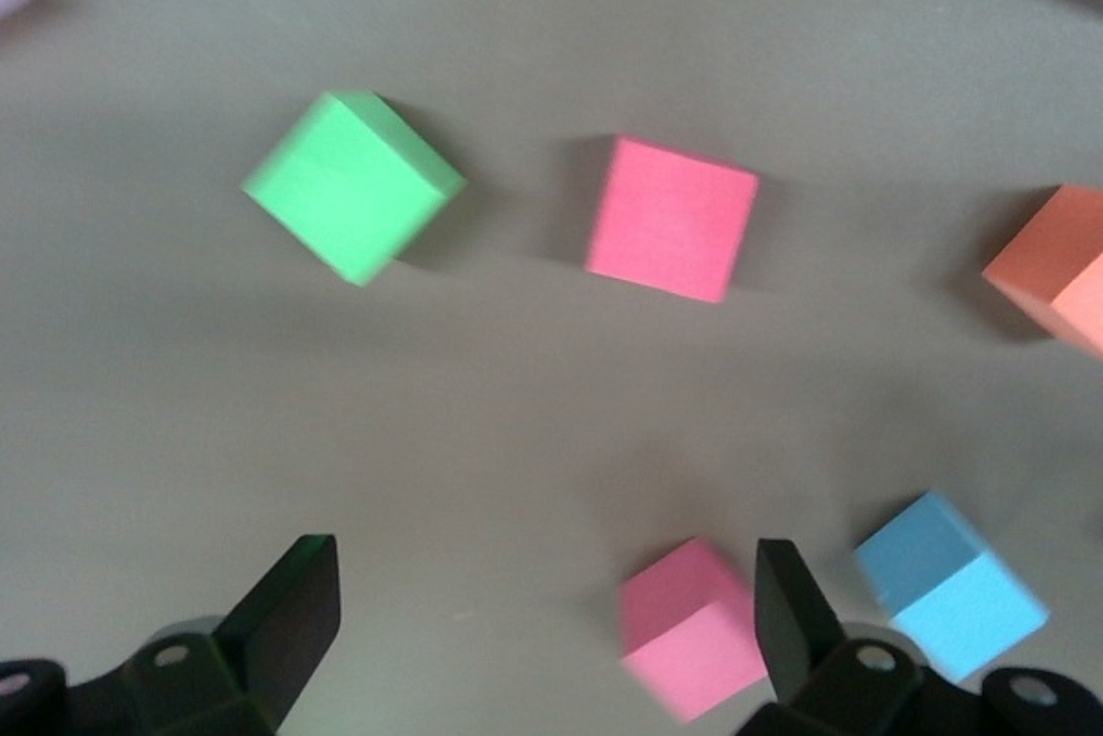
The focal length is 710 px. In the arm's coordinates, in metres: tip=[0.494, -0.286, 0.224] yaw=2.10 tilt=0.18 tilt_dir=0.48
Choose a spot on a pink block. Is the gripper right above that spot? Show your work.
Pink block: at (688, 636)
Going straight down, the gripper lands at: (575, 310)
Error right in the picture ≈ 0.058 m
Error up in the picture ≈ -0.170 m
Picture right, in the arm's axes = (cos(yaw), sin(yaw)) = (cos(2.10), sin(2.10)) = (-0.505, 0.863)
Picture up, in the arm's axes = (-sin(yaw), cos(yaw)) = (-0.863, -0.505)
Move = error right × picture right + error up × picture up = 0.058 × (-0.505, 0.863) + (-0.170) × (-0.863, -0.505) = (0.117, 0.136) m
New position = tip + move = (0.494, -0.286) + (0.117, 0.136) = (0.611, -0.150) m
Length of the move = √(0.117² + 0.136²) = 0.179 m
Lined up (within 0.02 m)? 0.179 ≥ 0.02, so no
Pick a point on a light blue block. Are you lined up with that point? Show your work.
Light blue block: at (933, 572)
Going straight down, the gripper lands at: (575, 310)
Error right in the picture ≈ 0.188 m
Error up in the picture ≈ -0.133 m
Picture right, in the arm's axes = (cos(yaw), sin(yaw)) = (cos(2.10), sin(2.10)) = (-0.505, 0.863)
Picture up, in the arm's axes = (-sin(yaw), cos(yaw)) = (-0.863, -0.505)
Move = error right × picture right + error up × picture up = 0.188 × (-0.505, 0.863) + (-0.133) × (-0.863, -0.505) = (0.020, 0.229) m
New position = tip + move = (0.494, -0.286) + (0.020, 0.229) = (0.514, -0.057) m
Length of the move = √(0.020² + 0.229²) = 0.230 m
Lined up (within 0.02 m)? 0.230 ≥ 0.02, so no
